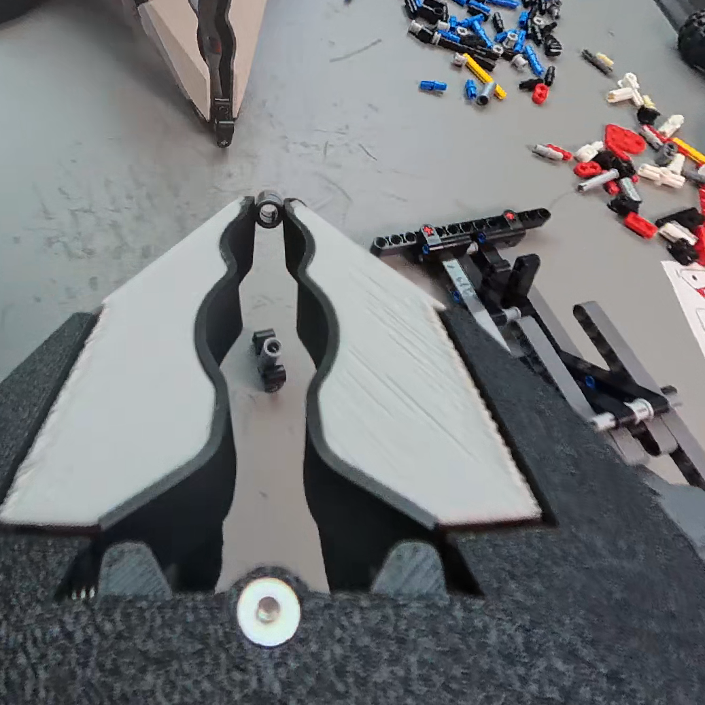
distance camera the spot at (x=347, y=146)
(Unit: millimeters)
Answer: 293 millimeters
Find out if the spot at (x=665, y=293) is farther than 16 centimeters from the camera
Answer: yes
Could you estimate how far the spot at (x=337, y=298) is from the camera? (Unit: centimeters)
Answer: 9.9 centimeters
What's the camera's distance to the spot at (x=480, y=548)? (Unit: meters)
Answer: 0.068 meters
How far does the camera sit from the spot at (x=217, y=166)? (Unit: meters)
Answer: 0.264 meters
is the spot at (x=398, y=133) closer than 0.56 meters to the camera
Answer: yes
